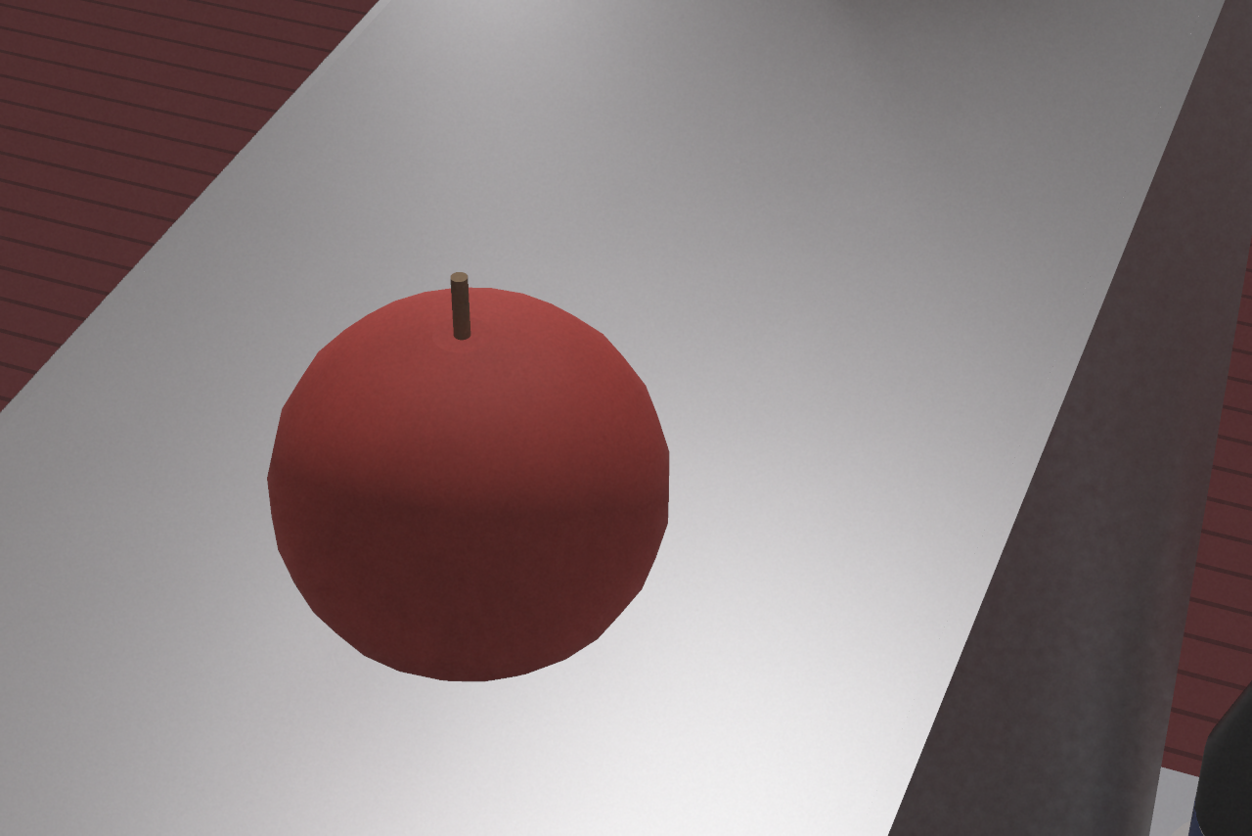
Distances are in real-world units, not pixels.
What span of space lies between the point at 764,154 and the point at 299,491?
0.566 feet

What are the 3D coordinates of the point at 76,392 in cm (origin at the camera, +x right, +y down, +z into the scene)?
(-9.6, -0.5, 45.8)

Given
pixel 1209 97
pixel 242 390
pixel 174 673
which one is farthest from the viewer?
pixel 1209 97

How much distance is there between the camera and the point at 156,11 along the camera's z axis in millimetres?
3223

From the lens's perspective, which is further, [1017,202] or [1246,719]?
[1246,719]

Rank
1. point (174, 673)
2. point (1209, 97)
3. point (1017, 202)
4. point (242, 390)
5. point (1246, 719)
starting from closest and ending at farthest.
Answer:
point (174, 673), point (242, 390), point (1017, 202), point (1209, 97), point (1246, 719)

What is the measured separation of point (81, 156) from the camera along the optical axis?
296.3 cm

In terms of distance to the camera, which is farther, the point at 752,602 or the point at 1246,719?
the point at 1246,719

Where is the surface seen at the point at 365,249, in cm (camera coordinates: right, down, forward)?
(-4.9, -3.2, 49.2)

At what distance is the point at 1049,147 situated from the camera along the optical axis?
0.519 m

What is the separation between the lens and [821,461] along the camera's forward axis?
44.1 cm

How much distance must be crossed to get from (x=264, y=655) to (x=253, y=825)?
0.117 ft

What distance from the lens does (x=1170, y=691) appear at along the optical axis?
88.5 cm

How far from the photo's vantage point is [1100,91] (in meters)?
0.535

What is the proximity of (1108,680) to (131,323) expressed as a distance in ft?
0.952

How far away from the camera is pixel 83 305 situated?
8.969 ft

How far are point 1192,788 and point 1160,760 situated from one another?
109 mm

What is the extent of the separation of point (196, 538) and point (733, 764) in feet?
0.328

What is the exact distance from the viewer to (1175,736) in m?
2.229

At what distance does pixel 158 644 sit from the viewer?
407 mm

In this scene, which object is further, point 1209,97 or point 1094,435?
point 1209,97

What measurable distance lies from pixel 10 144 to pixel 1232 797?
2.380 meters

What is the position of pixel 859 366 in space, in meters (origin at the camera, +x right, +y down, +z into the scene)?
(0.041, -0.009, 0.462)
